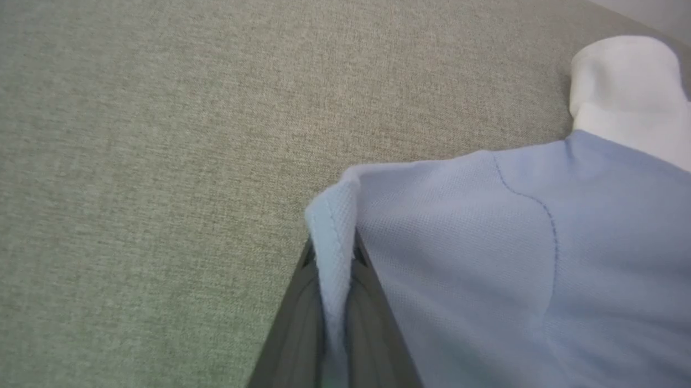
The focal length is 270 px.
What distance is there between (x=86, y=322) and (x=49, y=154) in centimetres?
7.7

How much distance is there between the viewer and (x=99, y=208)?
0.368ft

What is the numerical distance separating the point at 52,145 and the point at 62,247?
5.0 cm

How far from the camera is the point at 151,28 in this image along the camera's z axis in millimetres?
146

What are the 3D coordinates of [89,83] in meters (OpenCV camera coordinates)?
(-0.129, -0.056, 0.130)

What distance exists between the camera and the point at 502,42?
190 mm

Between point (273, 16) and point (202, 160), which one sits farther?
point (273, 16)

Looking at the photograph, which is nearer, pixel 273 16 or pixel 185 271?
pixel 185 271

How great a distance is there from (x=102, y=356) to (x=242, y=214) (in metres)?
0.074

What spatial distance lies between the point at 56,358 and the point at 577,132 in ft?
0.904

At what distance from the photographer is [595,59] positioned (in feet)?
0.539

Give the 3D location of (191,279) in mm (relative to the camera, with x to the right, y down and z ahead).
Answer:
(-62, 35, 111)

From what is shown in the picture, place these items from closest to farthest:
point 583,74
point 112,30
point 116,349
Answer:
point 116,349 < point 112,30 < point 583,74

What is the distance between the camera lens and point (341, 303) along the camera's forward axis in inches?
2.71

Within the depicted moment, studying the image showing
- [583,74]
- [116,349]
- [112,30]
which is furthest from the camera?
[583,74]

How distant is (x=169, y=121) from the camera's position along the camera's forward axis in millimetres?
127

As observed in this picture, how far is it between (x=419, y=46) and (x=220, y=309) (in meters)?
0.182

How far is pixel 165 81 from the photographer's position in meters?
0.134

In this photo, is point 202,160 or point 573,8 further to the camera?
point 573,8

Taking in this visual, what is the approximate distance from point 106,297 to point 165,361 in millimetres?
34

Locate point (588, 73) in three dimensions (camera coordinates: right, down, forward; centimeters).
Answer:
(15.6, -7.8, 16.7)

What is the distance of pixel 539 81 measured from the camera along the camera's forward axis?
17.9cm

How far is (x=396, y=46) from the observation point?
167 millimetres
